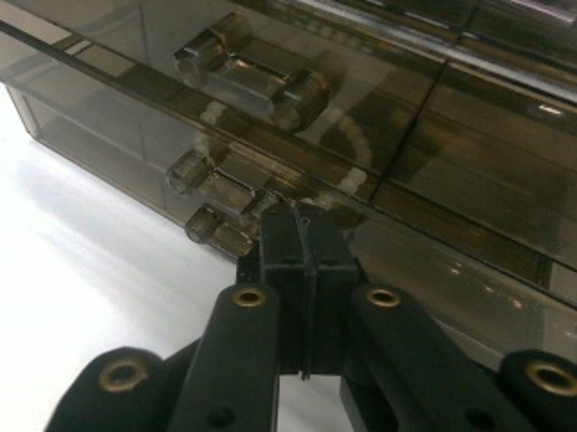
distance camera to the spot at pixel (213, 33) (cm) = 8.9
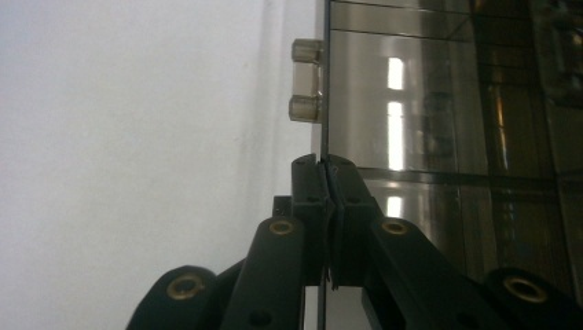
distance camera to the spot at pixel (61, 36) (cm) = 16.6
